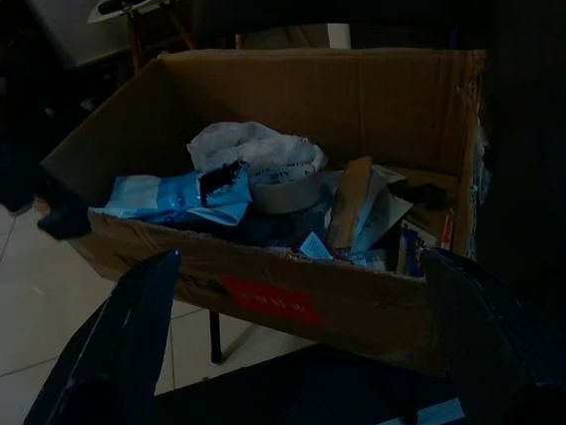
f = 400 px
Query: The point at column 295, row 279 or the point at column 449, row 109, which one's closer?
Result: point at column 295, row 279
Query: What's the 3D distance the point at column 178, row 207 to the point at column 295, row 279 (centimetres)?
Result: 21.4
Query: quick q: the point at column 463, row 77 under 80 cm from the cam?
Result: yes
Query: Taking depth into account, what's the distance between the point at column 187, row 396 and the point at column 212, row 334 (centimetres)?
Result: 14.4
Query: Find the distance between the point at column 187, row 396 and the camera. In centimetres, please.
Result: 88.0
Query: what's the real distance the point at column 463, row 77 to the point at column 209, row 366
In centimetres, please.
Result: 77.6
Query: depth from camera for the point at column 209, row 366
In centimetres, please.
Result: 91.7
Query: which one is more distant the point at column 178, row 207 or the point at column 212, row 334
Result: point at column 212, row 334
